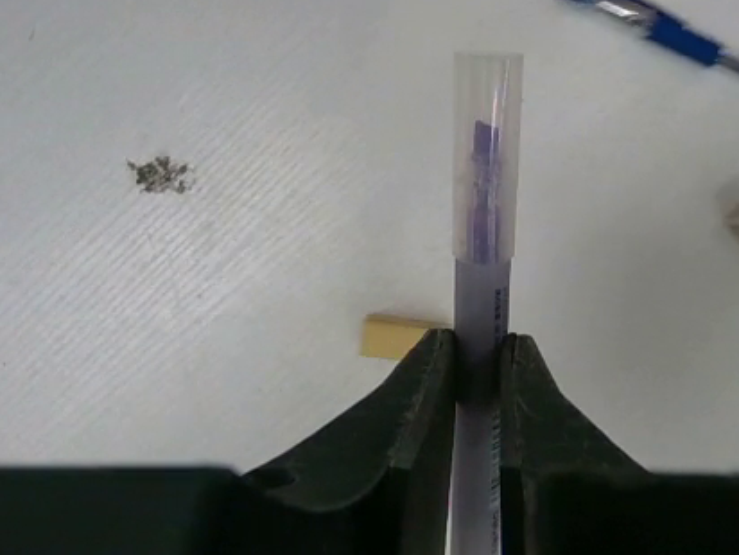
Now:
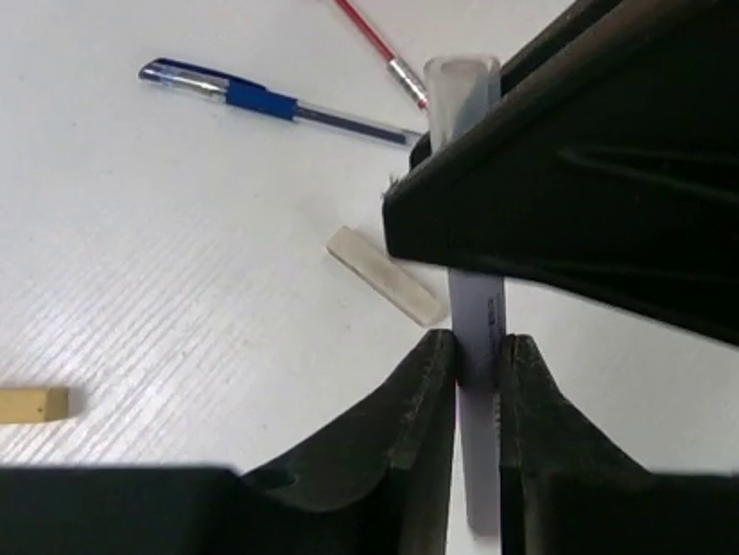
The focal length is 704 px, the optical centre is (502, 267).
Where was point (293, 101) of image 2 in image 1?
[717, 47]
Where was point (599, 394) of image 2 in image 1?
out of view
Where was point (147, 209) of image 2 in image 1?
[547, 148]
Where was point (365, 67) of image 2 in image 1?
out of view
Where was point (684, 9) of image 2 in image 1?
moved
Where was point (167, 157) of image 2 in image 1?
[573, 92]
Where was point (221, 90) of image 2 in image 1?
[642, 22]
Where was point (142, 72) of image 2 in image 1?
out of view
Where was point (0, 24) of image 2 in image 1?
out of view
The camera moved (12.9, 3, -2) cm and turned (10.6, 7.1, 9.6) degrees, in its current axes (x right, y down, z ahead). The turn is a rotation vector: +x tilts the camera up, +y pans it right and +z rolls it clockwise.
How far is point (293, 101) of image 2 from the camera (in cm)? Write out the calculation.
In image 1: (717, 47)
Lens distortion: small
Corrected for the turn = (717, 47) rotated by (-10.6, -7.1, -9.6) degrees = (592, 164)
Parallax in x = 592 - 293 = 299 px
Pixels from centre = 592 - 502 = 90 px
Depth = (focal length * move right - pixels from centre * move ahead) / parallax = (704 * 12.9 - 90 * (-2)) / 299 = (9081.6 - (-180)) / 299 = 9261.6 / 299 = 31.0 cm
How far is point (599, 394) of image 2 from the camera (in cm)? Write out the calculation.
In image 1: out of view, so can't triangulate
Estimated depth ~ 32.2 cm
